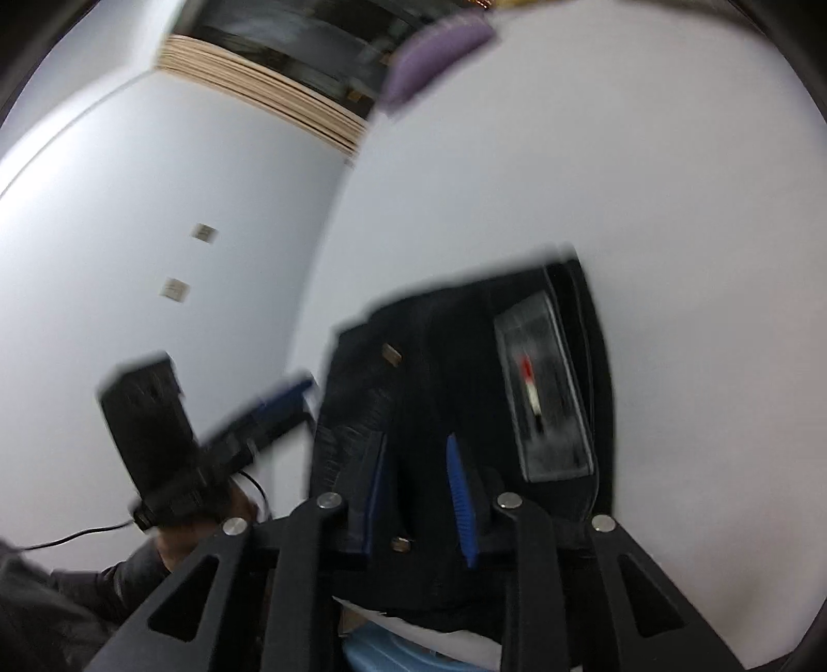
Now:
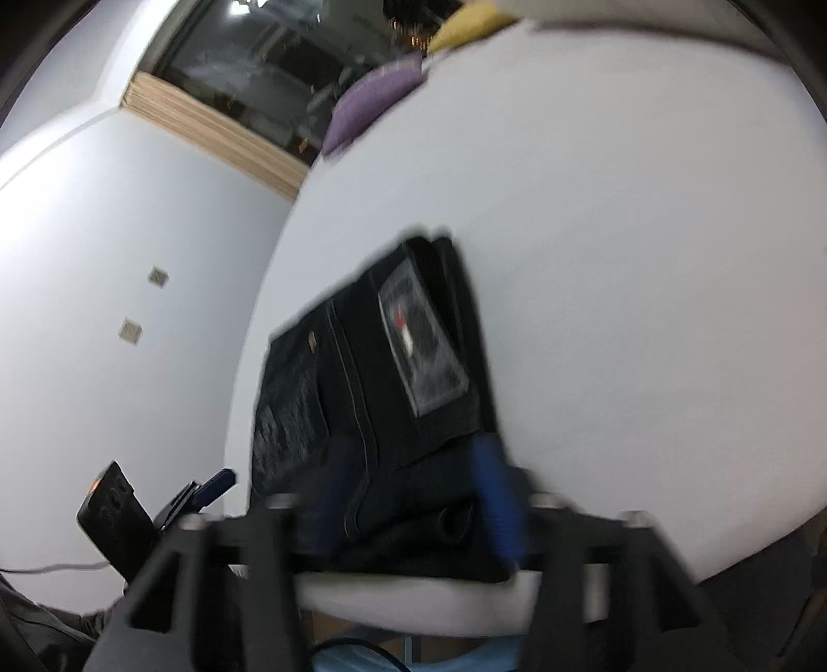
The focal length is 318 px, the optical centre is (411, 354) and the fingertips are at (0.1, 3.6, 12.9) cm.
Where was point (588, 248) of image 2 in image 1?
[757, 325]
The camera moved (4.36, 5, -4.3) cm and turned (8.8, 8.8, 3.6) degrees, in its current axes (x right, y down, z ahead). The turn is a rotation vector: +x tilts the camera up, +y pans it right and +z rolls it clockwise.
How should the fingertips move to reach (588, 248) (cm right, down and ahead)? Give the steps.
Match in image 1: (757, 325)
Lens distortion: large, but it mostly cancels out here
With the camera's turn undone = (757, 325) rotated by (-8.8, -8.8, -3.6) degrees = (663, 357)
Shift in y = 357 - 248 = 109 px
Pixels from centre = 357 - 354 = 3 px
Depth = (focal length * move down - pixels from centre * move ahead) / shift = (318 * 5 - 3 * (-4.3)) / 109 = (1590 - (-12.9)) / 109 = 1602.9 / 109 = 14.7 cm
Right of the camera: about 9.7 cm
Down from the camera: about -5.8 cm
Offset = (right, down, depth) - fingertips = (9.7, -5.8, 14.7) - (0.1, 3.6, 12.9) = (9.6, -9.4, 1.8) cm
If I closed now, would that point be between the fingertips? no
